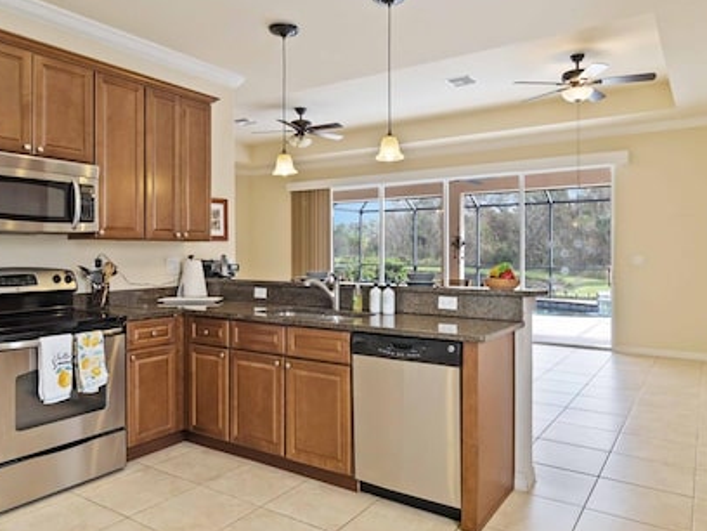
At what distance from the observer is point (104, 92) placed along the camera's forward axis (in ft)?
11.4

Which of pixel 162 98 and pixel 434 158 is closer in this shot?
pixel 162 98

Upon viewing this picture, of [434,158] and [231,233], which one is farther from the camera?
[434,158]

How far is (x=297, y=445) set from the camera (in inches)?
123

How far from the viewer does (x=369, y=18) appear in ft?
11.8

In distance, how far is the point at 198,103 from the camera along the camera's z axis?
415 centimetres

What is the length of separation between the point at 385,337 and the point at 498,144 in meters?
5.48

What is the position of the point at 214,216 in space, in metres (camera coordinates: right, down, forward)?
(-1.17, -0.41, 4.59)

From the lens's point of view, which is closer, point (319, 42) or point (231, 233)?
point (319, 42)

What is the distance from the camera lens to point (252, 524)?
2.59 meters

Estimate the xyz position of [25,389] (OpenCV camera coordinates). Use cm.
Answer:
(-165, 62, 272)

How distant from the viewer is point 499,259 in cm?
778

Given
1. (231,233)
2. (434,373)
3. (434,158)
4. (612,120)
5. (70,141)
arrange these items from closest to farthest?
(434,373)
(70,141)
(231,233)
(612,120)
(434,158)

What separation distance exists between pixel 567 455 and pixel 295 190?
6.95 metres

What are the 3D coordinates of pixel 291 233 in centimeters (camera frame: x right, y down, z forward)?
(-109, -56, 971)

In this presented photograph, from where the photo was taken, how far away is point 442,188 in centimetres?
821

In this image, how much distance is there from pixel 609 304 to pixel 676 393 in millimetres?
2257

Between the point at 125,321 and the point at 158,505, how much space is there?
3.50 feet

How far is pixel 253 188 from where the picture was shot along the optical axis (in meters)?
10.0

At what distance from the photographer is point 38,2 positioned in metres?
3.27

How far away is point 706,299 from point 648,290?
570mm

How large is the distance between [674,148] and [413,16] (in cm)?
441

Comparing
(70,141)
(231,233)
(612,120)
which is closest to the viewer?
(70,141)
